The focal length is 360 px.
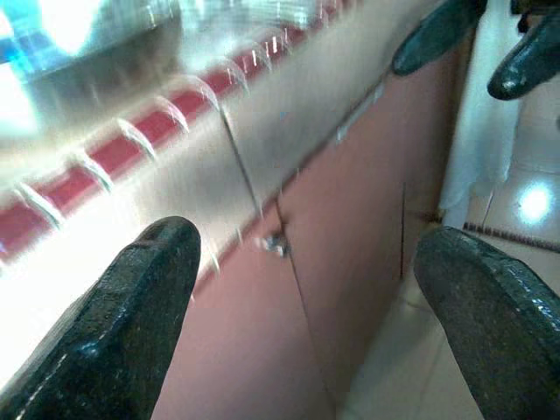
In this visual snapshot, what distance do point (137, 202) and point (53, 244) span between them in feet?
0.113

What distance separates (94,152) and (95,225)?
0.029 metres

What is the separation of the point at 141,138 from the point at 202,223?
5.5cm

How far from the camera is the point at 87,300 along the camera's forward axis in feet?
0.200

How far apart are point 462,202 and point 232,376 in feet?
2.412

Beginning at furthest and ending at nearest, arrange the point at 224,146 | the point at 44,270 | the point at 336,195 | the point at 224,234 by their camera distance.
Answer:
the point at 336,195, the point at 224,234, the point at 224,146, the point at 44,270

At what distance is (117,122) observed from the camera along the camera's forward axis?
0.489 feet

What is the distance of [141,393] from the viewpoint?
0.065 meters

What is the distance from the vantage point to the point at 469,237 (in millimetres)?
86

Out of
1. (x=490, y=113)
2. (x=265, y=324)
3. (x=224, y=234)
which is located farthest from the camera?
(x=490, y=113)

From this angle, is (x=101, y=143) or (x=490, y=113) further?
(x=490, y=113)

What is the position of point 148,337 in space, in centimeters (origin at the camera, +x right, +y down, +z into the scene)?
(-2.6, 2.5, 6.7)

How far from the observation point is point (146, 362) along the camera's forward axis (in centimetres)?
6.7

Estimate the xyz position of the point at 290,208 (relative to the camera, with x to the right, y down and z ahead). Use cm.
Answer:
(0.6, 0.0, 32.0)

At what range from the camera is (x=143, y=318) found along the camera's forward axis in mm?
64

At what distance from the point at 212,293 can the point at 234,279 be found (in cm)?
2.5

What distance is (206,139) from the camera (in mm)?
169

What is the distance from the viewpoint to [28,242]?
11.9 centimetres

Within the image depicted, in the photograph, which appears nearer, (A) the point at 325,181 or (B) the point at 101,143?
(B) the point at 101,143

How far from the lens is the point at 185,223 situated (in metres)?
0.095

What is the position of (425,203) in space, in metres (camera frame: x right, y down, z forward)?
(0.344, -0.012, 0.848)

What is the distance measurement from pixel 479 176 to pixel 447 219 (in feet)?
0.420
